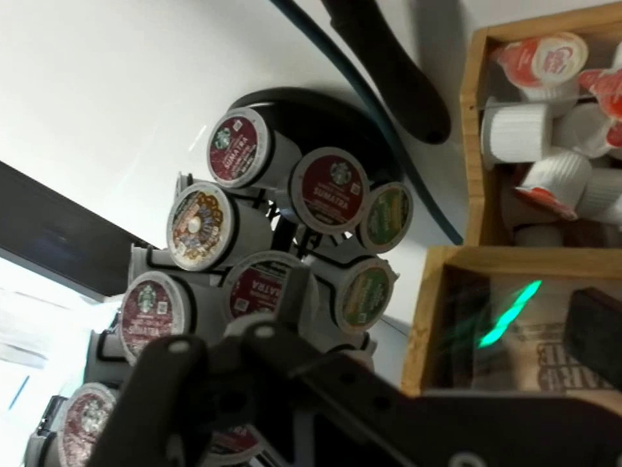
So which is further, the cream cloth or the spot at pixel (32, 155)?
cream cloth not visible
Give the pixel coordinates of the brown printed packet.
(545, 353)
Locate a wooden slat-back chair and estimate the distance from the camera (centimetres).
wooden slat-back chair not found
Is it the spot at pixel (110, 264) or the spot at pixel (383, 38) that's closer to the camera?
spot at pixel (383, 38)
